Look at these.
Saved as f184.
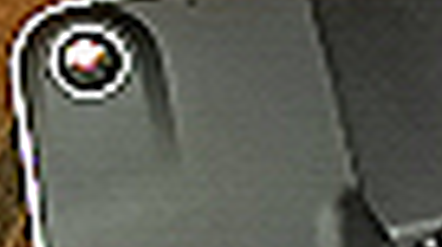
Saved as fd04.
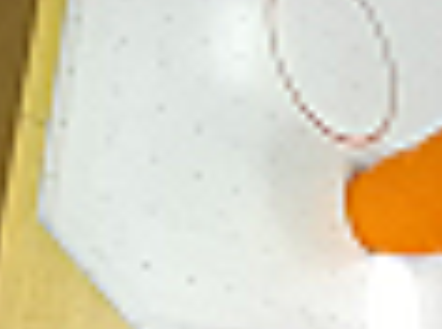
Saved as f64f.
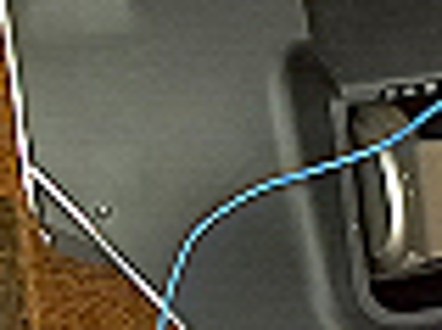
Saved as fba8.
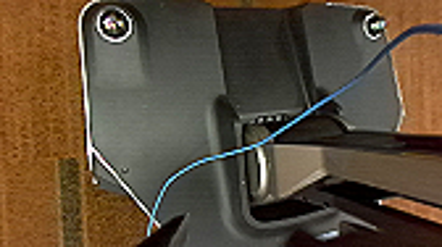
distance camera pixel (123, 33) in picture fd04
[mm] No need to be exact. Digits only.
324
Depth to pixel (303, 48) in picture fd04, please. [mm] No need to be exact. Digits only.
421
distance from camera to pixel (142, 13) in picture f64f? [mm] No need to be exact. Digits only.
399
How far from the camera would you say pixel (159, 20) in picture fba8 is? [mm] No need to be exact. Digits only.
412
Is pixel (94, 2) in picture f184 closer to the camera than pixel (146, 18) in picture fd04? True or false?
False.
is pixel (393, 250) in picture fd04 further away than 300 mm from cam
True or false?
True.
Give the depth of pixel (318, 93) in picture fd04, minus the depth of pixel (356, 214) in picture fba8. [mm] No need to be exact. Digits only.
179
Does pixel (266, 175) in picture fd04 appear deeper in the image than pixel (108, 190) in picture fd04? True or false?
True.
